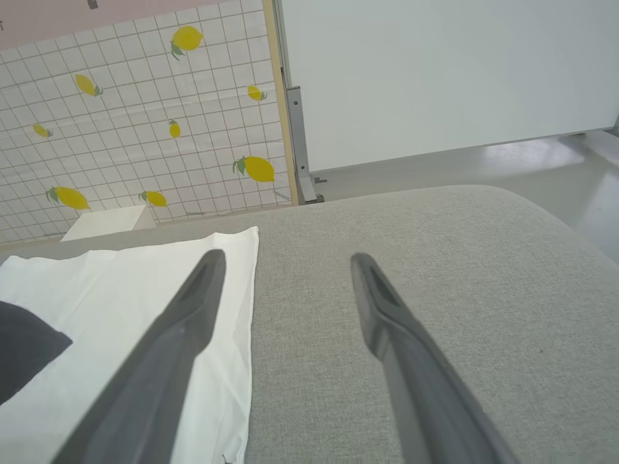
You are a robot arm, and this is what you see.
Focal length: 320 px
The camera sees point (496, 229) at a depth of 38cm.
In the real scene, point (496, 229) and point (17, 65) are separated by 101cm, point to point.
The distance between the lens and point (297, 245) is 38cm.
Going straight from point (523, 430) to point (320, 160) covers 94cm.
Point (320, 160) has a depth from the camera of 107cm.
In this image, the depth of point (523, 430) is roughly 22cm.
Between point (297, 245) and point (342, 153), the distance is 75cm.
